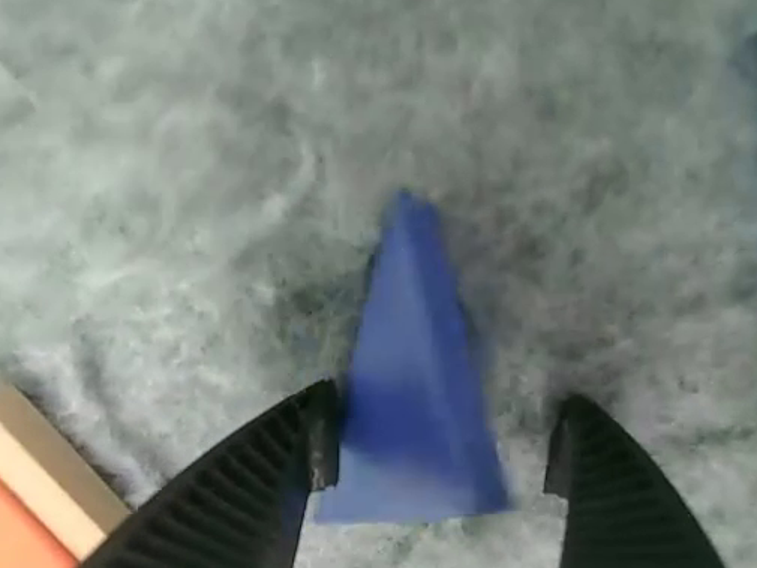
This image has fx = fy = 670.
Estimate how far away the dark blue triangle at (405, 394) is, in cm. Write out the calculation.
Physical size ~ 5.5 cm
Endpoints: (396, 195), (412, 522)
Size in the image = sqrt((412 - 396)**2 + (522 - 195)**2) = 327 px
Distance = focal length * physical size / size in the image = 670 * 5.5 / 327 = 11.3 cm
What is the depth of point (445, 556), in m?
0.131
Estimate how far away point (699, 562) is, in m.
0.084
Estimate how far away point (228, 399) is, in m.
0.125
